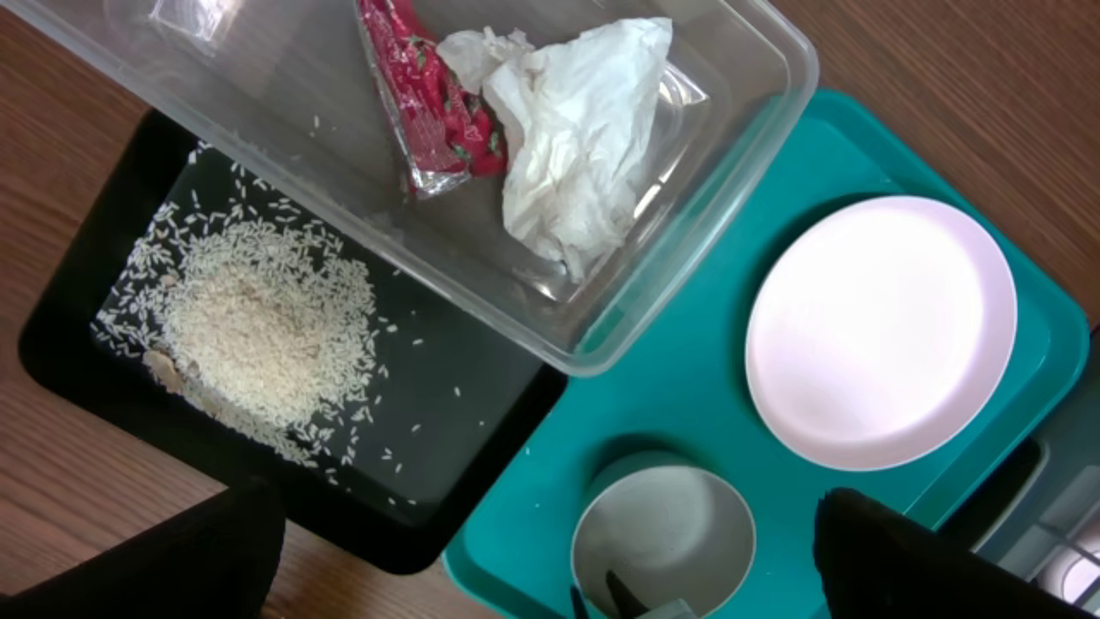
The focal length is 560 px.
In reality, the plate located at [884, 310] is 18.9 cm wide.
